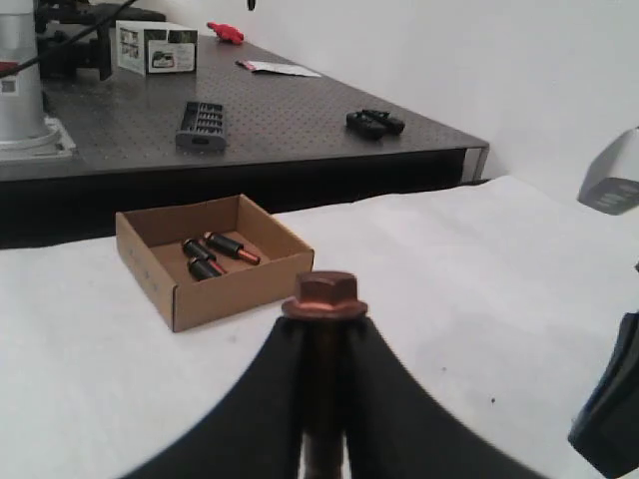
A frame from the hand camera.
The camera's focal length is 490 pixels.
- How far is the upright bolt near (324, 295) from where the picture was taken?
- Around 4.3 inches.
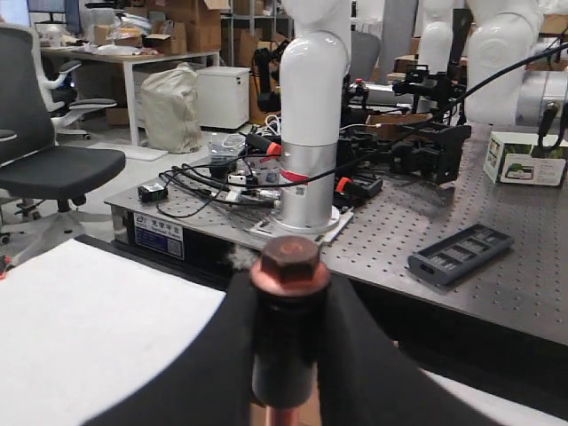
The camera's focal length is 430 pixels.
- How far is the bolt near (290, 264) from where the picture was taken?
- Around 4.2 inches.
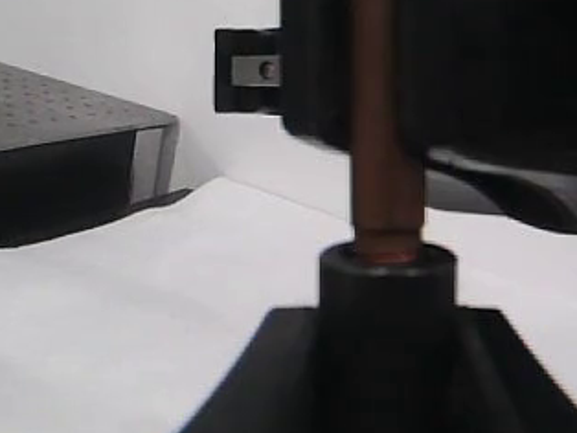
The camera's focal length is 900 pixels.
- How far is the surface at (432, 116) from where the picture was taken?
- Around 4.1 inches.
